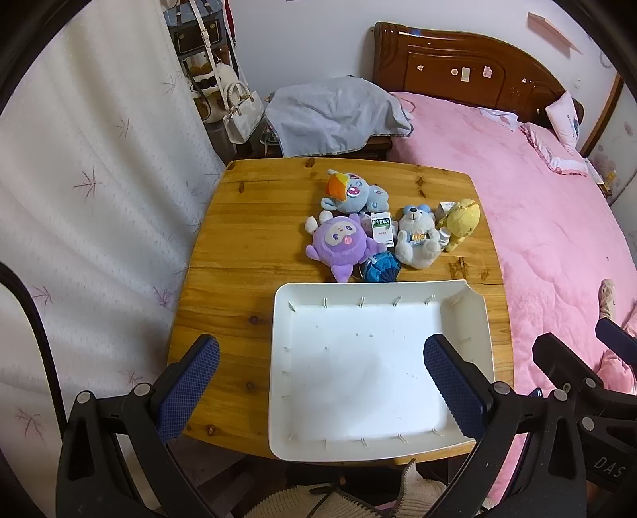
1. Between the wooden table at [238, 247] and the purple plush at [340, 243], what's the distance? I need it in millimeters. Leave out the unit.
209
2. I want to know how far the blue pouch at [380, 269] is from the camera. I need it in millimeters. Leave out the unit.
395
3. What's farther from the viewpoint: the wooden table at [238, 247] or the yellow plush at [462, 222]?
wooden table
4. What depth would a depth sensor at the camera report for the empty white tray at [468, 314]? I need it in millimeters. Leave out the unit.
342
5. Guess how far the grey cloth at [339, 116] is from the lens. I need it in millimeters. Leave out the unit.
796
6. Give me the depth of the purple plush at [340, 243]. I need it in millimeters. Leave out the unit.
385
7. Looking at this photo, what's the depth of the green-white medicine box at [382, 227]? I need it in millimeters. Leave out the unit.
406
